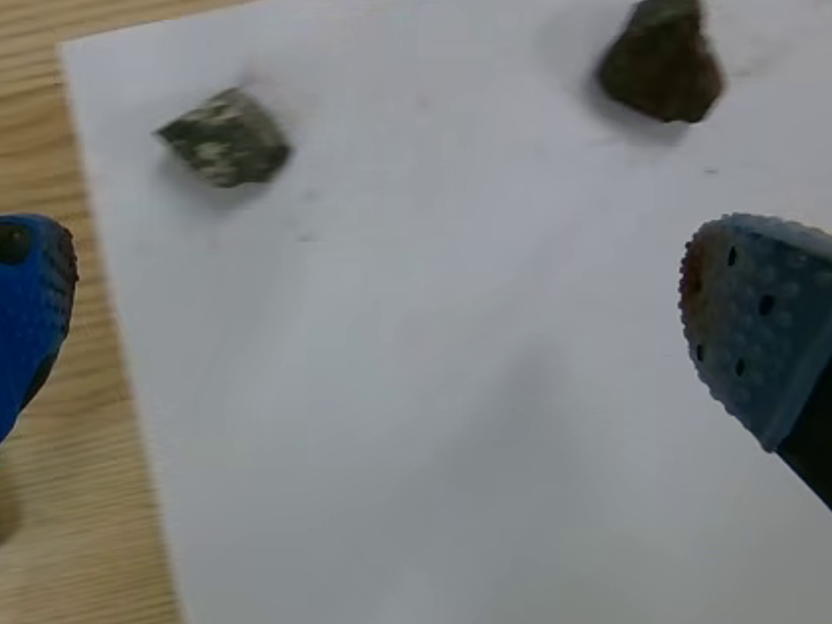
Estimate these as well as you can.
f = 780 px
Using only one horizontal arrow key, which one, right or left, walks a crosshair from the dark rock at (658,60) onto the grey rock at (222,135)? Left.
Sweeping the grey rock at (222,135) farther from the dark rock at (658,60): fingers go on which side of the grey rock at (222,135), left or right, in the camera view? Right.
